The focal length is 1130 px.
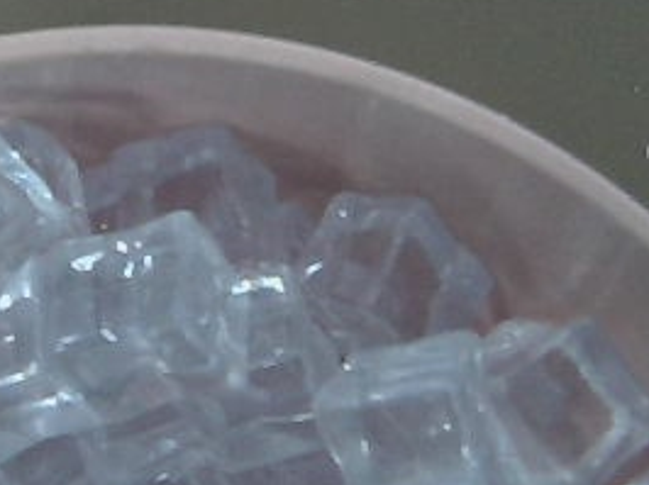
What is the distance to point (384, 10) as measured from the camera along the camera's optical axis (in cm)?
24.2

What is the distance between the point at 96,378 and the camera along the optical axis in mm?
175

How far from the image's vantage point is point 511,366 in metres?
0.187

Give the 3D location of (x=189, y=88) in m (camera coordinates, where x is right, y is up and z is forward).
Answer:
(-0.019, 0.022, 0.163)

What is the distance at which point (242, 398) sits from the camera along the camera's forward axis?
0.592 feet

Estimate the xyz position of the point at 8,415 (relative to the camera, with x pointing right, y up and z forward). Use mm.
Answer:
(-49, -27, 175)

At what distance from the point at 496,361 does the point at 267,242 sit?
0.040 metres

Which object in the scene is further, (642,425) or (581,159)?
(581,159)

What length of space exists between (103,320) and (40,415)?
0.061ft

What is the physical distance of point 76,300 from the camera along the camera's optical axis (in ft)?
0.564

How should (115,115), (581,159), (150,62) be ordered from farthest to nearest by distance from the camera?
(581,159) → (115,115) → (150,62)

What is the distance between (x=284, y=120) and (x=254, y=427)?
1.91 inches

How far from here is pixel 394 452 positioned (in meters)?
0.183

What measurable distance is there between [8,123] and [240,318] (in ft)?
0.153

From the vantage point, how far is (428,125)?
16.6 centimetres

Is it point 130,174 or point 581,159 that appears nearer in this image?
point 130,174

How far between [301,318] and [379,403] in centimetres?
1.7

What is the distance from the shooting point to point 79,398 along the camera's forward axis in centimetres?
17.6

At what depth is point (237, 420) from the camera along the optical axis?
0.182 metres

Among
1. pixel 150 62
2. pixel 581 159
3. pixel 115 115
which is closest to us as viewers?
pixel 150 62

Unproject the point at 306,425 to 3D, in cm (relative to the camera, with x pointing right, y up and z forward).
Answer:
(-0.3, -2.9, 18.4)

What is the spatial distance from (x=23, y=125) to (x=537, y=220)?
0.081 meters

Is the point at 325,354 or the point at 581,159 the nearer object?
the point at 325,354
